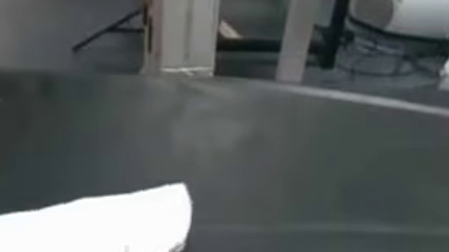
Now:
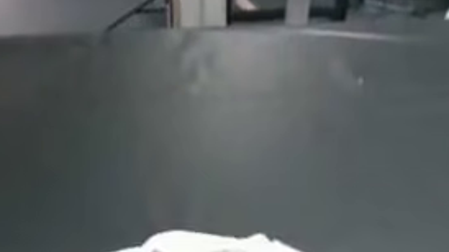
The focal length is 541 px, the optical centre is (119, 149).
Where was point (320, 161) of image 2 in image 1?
out of view
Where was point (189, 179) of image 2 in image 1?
out of view
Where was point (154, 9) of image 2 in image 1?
[131, 28]
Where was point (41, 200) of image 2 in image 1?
out of view
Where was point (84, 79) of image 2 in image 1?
out of view
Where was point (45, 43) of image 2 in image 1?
out of view
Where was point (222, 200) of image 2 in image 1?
out of view
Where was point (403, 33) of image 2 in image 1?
out of view
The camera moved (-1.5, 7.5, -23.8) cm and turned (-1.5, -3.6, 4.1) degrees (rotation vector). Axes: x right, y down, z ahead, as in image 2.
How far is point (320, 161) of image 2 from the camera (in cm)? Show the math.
Match in image 1: out of view, so can't triangulate
Depth ≈ 40.8 cm
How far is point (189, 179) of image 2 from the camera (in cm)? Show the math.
Match in image 1: out of view, so can't triangulate
Depth ≈ 40.5 cm
